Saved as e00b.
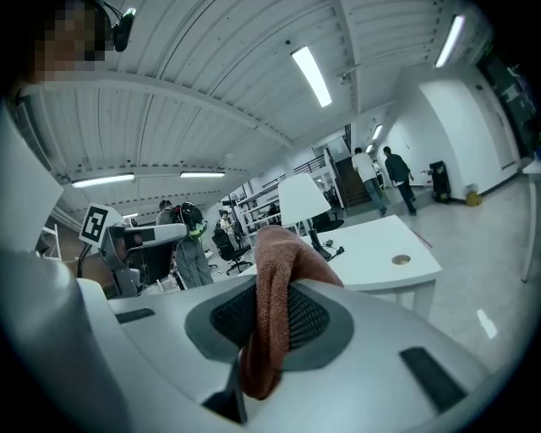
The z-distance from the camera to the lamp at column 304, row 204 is 45 centimetres.
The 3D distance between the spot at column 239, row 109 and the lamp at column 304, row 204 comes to 231 centimetres.
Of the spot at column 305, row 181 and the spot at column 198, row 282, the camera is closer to the spot at column 305, row 181.
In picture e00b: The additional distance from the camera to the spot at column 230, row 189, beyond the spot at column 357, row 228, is 438 centimetres.
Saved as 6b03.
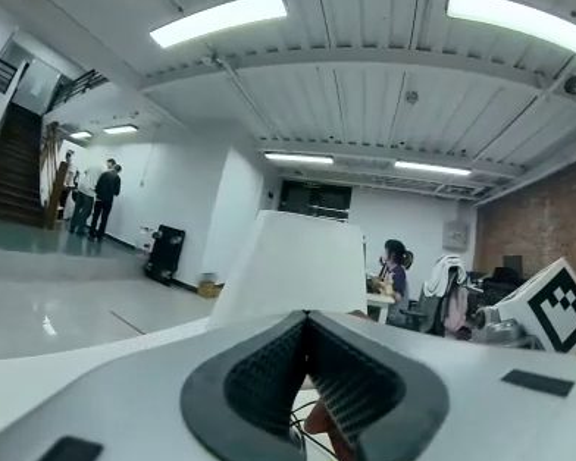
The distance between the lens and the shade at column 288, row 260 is 22 centimetres.
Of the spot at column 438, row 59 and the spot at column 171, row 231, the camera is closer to the spot at column 438, row 59.
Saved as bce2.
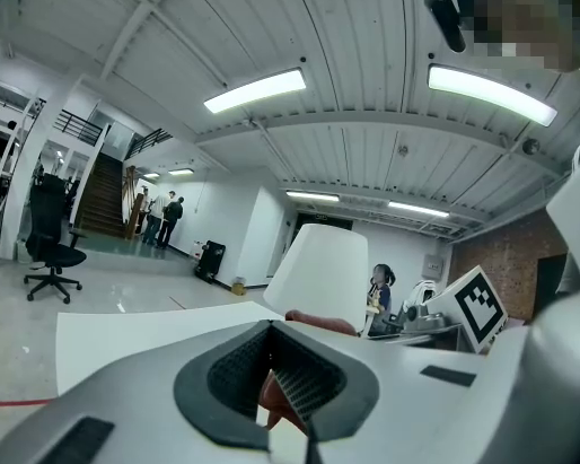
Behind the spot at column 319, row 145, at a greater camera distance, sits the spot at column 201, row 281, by 52 centimetres.
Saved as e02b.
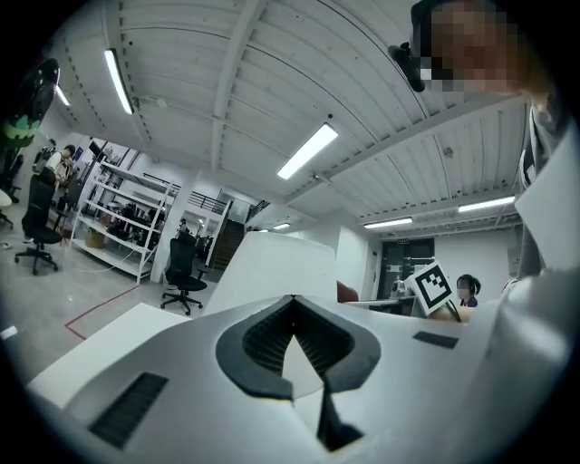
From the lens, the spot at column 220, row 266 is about 474 centimetres away.
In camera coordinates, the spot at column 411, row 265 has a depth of 325 centimetres.
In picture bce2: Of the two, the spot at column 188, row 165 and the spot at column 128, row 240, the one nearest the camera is the spot at column 128, row 240.
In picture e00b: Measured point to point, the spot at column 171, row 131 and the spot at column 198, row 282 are 241 centimetres apart.
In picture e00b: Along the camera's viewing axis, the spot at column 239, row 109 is 179 centimetres out.
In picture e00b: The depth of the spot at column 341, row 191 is 467 centimetres.
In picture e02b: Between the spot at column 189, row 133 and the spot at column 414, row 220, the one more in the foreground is the spot at column 189, row 133.
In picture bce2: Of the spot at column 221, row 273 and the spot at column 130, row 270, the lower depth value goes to the spot at column 130, row 270.
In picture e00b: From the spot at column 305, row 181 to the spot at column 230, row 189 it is 505 centimetres.
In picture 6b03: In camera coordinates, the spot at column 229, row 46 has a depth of 178 centimetres.
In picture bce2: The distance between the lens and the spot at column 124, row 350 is 21 centimetres.
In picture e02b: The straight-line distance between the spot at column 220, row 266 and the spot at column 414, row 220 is 642 centimetres.
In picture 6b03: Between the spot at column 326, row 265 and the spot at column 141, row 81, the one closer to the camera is the spot at column 326, row 265.
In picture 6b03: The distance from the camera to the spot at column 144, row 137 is 384 centimetres.
